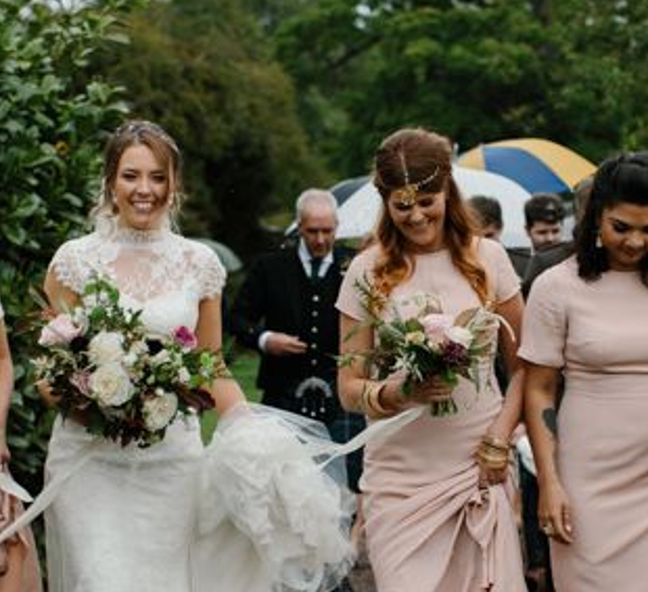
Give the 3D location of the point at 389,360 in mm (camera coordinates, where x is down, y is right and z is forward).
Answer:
(211, 214, 6648)

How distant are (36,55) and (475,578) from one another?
4467mm

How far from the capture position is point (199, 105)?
33.4 metres

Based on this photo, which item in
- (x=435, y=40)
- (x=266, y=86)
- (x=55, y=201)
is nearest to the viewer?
(x=55, y=201)

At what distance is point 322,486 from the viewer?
672 centimetres

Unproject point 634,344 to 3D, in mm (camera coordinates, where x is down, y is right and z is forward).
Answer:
(158, 1010, 6689)

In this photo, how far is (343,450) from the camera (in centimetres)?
687

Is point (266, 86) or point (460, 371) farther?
point (266, 86)

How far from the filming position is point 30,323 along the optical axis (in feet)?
23.5

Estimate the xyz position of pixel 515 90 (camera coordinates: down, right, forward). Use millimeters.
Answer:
(-4672, 4362, 47092)

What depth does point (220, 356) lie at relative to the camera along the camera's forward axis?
684 centimetres

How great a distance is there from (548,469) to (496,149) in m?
9.11

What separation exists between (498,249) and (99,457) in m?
1.53

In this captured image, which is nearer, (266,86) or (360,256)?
(360,256)

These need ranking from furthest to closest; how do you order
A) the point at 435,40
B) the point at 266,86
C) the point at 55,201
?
1. the point at 435,40
2. the point at 266,86
3. the point at 55,201

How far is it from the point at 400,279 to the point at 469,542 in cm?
91

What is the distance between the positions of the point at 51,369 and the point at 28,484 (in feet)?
12.5

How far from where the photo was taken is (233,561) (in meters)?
6.87

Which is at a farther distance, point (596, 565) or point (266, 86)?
point (266, 86)

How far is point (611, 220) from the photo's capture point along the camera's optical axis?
6677mm

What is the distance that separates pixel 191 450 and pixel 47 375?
1.89 feet

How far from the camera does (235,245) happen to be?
37419 millimetres

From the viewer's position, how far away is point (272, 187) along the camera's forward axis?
122 feet
